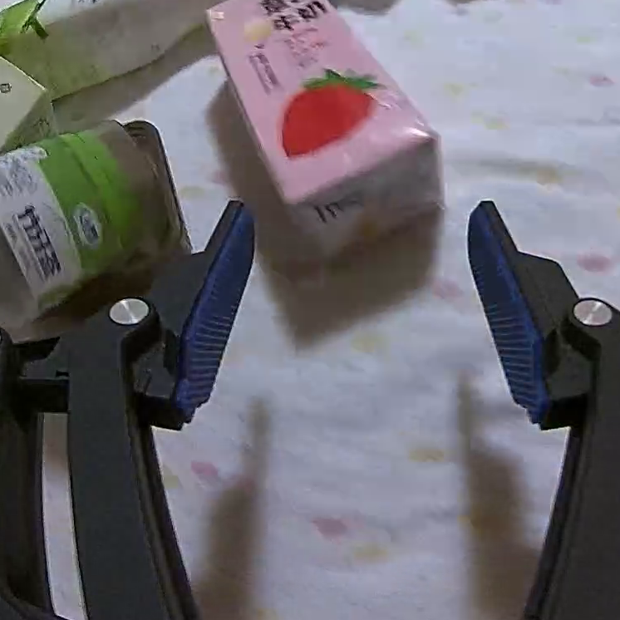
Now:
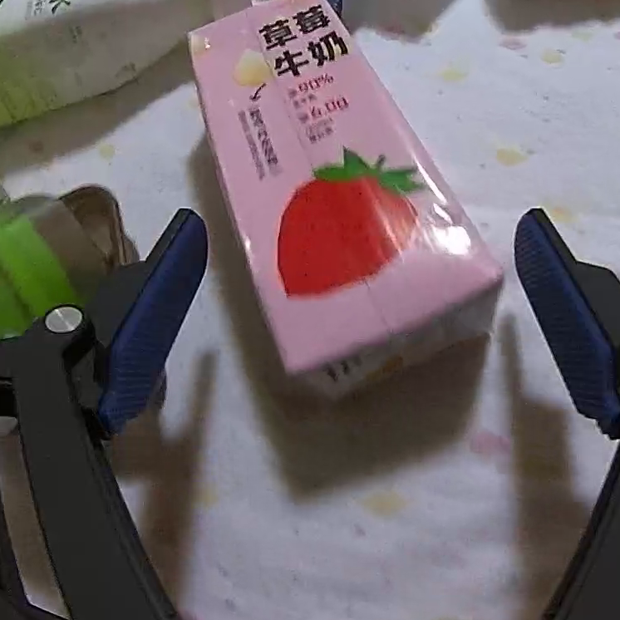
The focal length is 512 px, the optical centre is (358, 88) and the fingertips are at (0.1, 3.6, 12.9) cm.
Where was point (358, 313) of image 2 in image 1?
[337, 161]
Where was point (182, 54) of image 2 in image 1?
[198, 33]
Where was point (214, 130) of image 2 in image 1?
[231, 70]
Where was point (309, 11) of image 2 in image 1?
out of view
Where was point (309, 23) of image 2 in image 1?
out of view
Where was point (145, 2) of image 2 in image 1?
out of view
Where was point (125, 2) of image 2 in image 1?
out of view
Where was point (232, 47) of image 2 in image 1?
[240, 17]
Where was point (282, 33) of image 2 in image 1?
[278, 4]
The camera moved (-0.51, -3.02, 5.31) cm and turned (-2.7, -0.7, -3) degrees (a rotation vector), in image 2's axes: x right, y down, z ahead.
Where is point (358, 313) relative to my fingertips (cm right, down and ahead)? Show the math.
Match in image 1: (337, 161)
Lens distortion: too large to triangulate
Depth ≈ 9.5 cm
Right of the camera ≈ 0.0 cm
Down from the camera ≈ 4.5 cm
From the fingertips = (right, down, depth) - fingertips = (0.0, 4.5, 9.5) - (0.1, 3.6, 12.9) = (-0.1, 0.9, -3.4) cm
Between the fingers? maybe
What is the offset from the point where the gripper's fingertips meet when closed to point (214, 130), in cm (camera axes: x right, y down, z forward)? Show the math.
Match in image 1: (231, 70)
Lens distortion: small
Without the rotation = (231, 70) rotated by (2.7, 0.7, 3) degrees = (239, 39)
Shift in y = 39 - 130 = -91 px
Pixels from centre = 39 - 88 = -49 px
Depth = (focal length × move down - pixels from centre × move ahead) / shift = (512 × (-3.02) - (-49) × 5.31) / (-91) = (-1546.24 - (-260.19)) / (-91) = -1286.05 / (-91) = 14.1 cm
Right of the camera = (x - centre x) × depth / focal length = (214 - 358) × 14.1 / 512 = -4.0 cm
Down from the camera = (y - centre y) × depth / focal length = (130 - 88) × 14.1 / 512 = 1.2 cm
From the fingertips = (right, down, depth) - fingertips = (-4.0, 1.2, 14.1) - (0.1, 3.6, 12.9) = (-4.1, -2.4, 1.2) cm
Between the fingers? no
